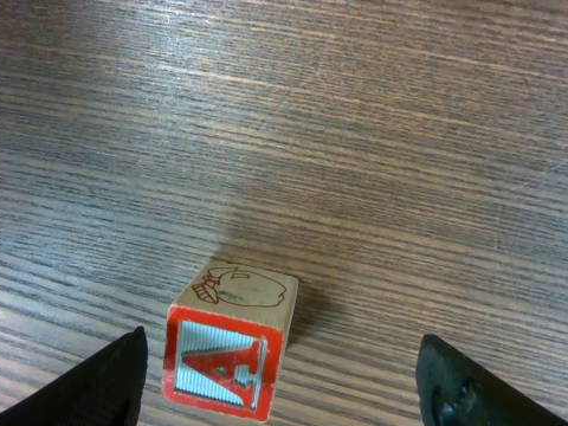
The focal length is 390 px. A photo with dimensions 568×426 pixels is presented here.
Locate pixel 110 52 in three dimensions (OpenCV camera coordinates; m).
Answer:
(-0.050, -0.047, 0.111)

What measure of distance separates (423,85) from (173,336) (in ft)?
0.302

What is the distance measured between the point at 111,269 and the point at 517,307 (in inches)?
5.10

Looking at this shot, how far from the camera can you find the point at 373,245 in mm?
115

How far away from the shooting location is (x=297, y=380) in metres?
0.132

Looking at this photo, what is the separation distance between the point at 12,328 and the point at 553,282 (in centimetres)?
18.5

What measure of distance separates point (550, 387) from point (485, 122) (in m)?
0.085

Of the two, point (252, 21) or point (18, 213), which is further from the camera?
point (18, 213)

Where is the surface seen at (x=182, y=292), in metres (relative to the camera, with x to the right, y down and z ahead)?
(-0.027, 0.021, 0.101)

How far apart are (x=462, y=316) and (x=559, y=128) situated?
59 millimetres

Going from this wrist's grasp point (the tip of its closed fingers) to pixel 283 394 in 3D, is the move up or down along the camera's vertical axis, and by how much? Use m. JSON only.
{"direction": "down", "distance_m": 0.029}

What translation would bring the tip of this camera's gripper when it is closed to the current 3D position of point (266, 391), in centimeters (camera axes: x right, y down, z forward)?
(-0.4, 1.1, 0.3)

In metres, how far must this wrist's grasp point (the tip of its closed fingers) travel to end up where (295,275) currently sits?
0.030

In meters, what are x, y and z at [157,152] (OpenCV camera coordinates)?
(-0.038, -0.019, 0.117)

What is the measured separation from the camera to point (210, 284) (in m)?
0.107

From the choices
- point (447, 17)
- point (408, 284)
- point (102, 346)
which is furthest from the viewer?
point (102, 346)

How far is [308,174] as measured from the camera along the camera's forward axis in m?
0.112

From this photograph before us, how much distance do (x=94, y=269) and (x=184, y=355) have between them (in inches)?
2.13

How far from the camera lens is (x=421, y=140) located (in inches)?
4.13

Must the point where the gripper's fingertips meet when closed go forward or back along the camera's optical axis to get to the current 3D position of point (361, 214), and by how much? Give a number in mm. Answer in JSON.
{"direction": "forward", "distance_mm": 18}

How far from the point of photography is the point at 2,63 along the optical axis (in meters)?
0.116

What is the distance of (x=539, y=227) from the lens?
107mm

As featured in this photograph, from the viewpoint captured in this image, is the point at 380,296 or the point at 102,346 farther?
the point at 102,346

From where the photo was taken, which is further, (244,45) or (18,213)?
(18,213)

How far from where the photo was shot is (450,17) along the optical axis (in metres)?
0.096

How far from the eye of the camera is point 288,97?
107mm

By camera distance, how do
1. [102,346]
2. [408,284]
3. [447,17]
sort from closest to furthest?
1. [447,17]
2. [408,284]
3. [102,346]
